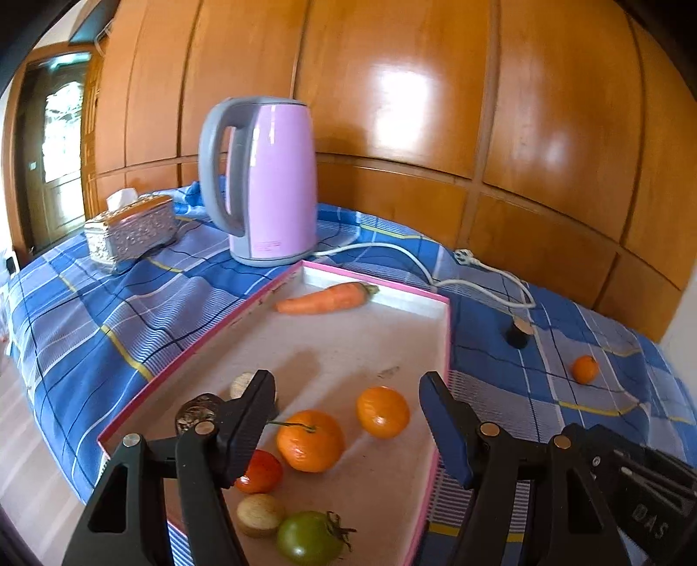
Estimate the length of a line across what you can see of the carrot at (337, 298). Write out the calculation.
Actual size ≈ 11.1 cm
Endpoints: (283, 314), (377, 287)
Size in the image = sqrt((377 - 283)^2 + (314 - 287)^2) = 98 px
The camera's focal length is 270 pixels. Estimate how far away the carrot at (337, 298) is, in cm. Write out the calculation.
Depth = focal length * actual size / size in the image = 270 * 11.1 / 98 = 30.6 cm
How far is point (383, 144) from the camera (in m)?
0.445
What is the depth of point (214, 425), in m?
0.071
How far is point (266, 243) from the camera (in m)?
0.356
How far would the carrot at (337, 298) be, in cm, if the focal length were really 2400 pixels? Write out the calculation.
Depth = focal length * actual size / size in the image = 2400 * 11.1 / 98 = 271.8 cm
